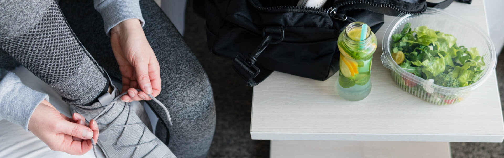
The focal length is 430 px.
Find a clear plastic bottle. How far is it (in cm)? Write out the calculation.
Position in the image: (355, 62)
Edges: (352, 99), (358, 21)
Apparent size = √((358 - 352)² + (99 - 21)²) = 78 px
Real size ≈ 12.4 cm
Distance from the camera = focal length · real size / apparent size = 430 · 12.4 / 78 = 68.4 cm
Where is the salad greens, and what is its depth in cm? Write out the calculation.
Position in the image: (437, 55)
Edges: (392, 39), (482, 72)
Apparent size = √((482 - 392)² + (72 - 39)²) = 96 px
Real size ≈ 16.0 cm
Distance from the camera = focal length · real size / apparent size = 430 · 16.0 / 96 = 71.7 cm
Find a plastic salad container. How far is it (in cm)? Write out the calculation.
Position in the image: (445, 27)
Edges: (381, 57), (496, 54)
Apparent size = √((496 - 381)² + (57 - 54)²) = 115 px
Real size ≈ 20.0 cm
Distance from the camera = focal length · real size / apparent size = 430 · 20.0 / 115 = 74.8 cm
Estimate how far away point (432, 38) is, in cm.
72.6
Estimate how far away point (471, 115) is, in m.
0.724
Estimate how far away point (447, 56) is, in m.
0.703
